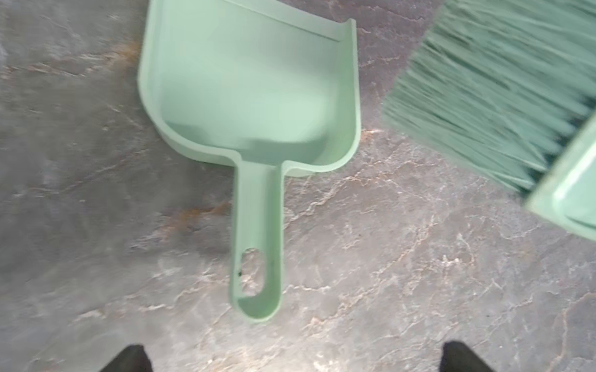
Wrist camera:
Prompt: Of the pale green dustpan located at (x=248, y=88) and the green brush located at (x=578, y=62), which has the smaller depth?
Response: The green brush

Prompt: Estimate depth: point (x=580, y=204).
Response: About 119 mm

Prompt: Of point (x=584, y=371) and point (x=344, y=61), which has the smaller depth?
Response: Point (x=344, y=61)

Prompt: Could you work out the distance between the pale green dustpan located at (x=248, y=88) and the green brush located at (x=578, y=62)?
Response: About 173 mm

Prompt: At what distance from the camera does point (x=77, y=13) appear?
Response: About 188 mm

